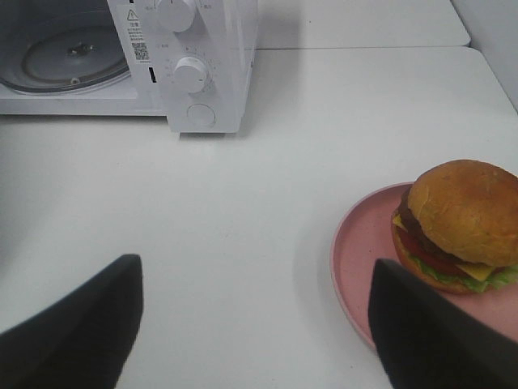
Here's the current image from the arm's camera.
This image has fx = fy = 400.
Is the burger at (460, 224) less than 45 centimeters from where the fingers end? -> yep
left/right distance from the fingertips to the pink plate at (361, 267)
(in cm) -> 10.2 centimeters to the right
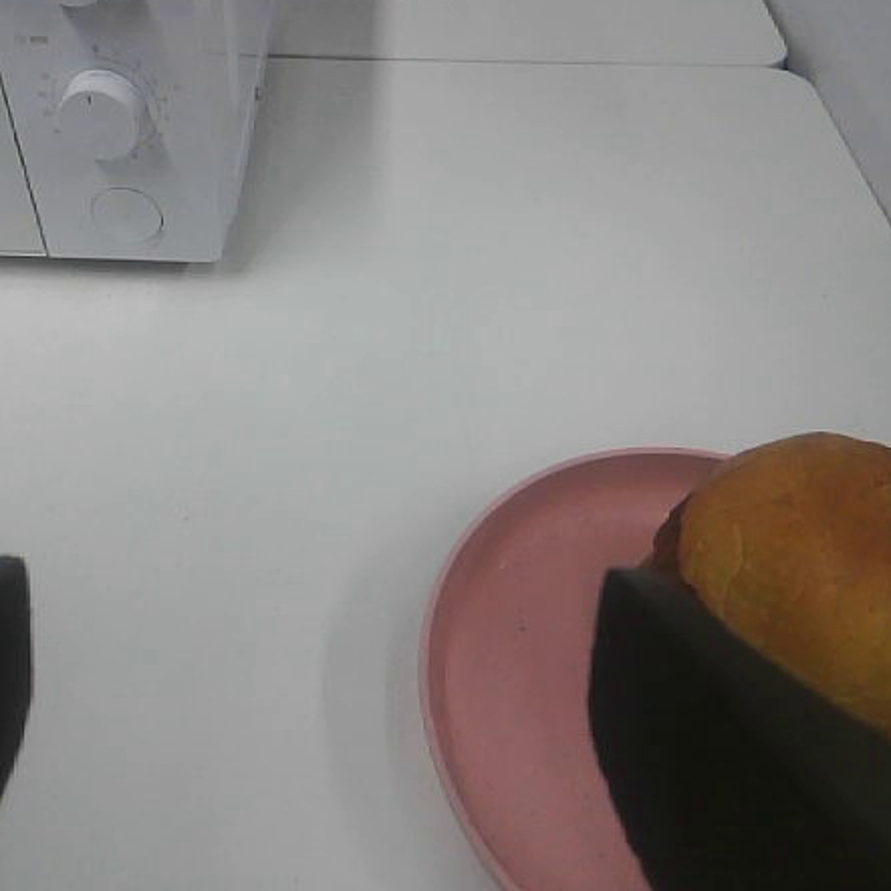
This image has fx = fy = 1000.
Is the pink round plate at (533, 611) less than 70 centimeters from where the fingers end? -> yep
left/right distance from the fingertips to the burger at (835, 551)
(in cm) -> 14.7 centimeters to the right
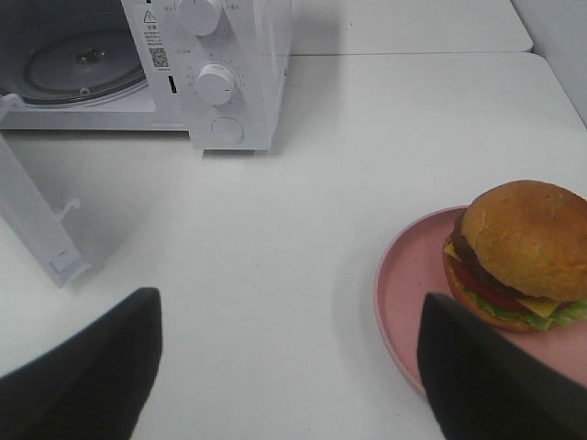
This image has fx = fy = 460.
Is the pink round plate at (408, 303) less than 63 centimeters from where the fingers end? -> yep
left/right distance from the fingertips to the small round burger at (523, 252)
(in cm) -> 16.0 centimeters to the right
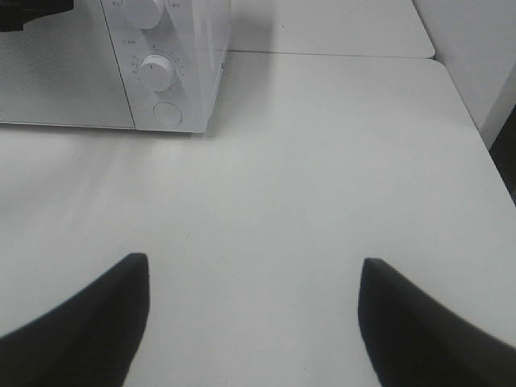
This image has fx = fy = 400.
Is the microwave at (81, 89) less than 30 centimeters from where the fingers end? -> nope
